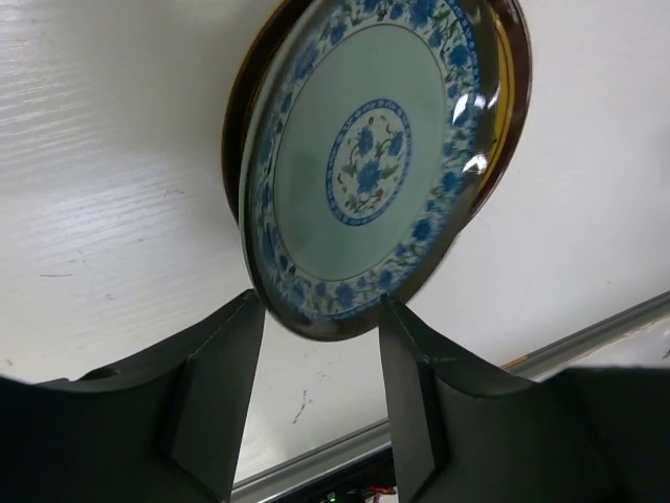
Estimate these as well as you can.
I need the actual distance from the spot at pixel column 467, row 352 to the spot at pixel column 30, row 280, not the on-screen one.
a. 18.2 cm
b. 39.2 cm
a
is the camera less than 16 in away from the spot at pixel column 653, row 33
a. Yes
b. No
a
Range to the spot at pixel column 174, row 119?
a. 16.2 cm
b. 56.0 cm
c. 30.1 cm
a
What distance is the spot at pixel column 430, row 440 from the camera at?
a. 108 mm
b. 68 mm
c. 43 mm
b
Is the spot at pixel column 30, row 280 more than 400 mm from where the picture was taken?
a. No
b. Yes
a
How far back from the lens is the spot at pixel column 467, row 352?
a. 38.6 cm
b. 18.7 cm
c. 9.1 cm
c
